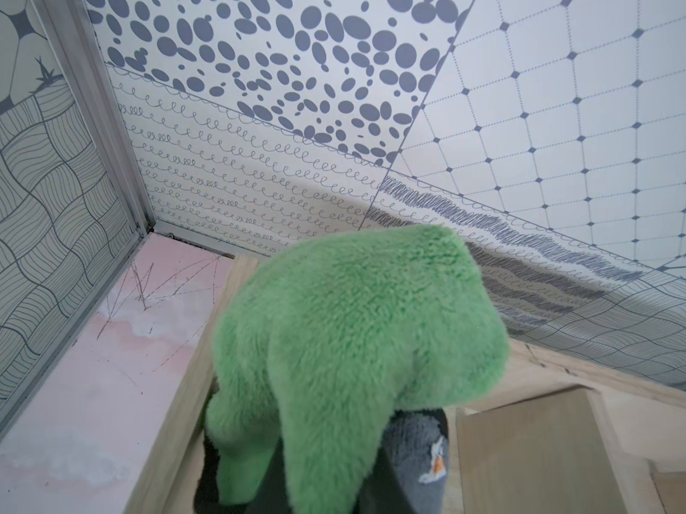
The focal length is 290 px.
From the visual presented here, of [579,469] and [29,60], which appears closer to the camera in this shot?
[579,469]

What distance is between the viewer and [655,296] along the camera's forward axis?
1.570 feet

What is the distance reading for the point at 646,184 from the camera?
34.8 centimetres

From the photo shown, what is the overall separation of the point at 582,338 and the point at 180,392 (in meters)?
0.732

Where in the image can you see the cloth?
(359, 320)

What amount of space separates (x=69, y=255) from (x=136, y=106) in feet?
0.757

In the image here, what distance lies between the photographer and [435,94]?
309 millimetres

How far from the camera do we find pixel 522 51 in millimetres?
272

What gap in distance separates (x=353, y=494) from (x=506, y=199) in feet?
1.338

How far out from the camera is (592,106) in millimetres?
297

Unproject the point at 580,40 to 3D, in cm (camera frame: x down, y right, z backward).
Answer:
(-17.8, 20.8, -26.1)

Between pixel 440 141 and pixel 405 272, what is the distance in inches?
12.27

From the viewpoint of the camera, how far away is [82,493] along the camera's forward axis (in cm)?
32.5

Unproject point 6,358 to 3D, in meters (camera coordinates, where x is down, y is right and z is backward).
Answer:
(0.124, -0.441, -0.356)

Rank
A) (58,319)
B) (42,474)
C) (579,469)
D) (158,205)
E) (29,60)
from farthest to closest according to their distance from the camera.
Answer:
1. (158,205)
2. (58,319)
3. (42,474)
4. (29,60)
5. (579,469)

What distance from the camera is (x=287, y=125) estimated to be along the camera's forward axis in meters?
0.362

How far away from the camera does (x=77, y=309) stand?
452 millimetres

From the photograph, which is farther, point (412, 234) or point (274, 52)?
point (274, 52)
